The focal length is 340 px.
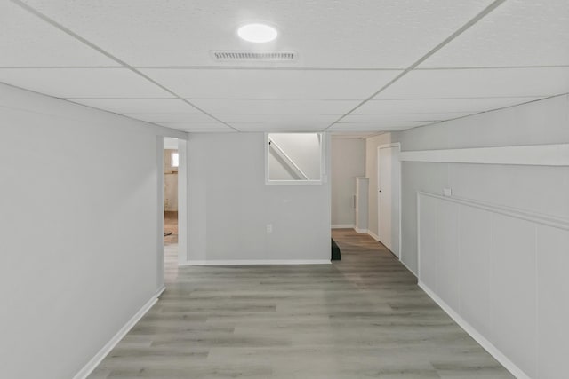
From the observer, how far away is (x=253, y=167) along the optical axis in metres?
5.34

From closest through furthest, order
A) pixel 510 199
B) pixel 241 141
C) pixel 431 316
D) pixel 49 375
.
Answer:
pixel 49 375 → pixel 510 199 → pixel 431 316 → pixel 241 141

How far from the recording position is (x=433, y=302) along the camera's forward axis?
3.89 meters

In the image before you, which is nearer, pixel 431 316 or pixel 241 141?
pixel 431 316

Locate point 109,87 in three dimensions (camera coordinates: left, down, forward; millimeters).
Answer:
(976, -571, 1877)

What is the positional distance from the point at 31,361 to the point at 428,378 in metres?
2.68

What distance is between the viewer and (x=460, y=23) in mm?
1001

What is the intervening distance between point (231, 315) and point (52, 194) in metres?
2.14

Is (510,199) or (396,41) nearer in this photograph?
(396,41)

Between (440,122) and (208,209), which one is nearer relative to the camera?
(440,122)

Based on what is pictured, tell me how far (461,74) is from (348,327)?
8.42 feet

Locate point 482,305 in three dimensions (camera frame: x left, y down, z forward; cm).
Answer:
(-177, 104, 300)

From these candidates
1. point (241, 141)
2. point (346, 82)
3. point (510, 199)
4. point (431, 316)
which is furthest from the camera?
point (241, 141)

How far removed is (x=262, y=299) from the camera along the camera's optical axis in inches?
158

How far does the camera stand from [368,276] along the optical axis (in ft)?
15.8

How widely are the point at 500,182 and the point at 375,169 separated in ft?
14.7

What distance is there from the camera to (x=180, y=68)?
1507 millimetres

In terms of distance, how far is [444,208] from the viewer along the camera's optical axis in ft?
12.1

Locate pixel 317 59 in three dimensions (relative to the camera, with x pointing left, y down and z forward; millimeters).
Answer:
(-134, -526, 1353)

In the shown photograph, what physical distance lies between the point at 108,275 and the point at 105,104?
1488 mm

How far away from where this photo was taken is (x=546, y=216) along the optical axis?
228cm

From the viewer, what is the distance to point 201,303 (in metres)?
3.94

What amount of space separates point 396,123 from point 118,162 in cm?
304
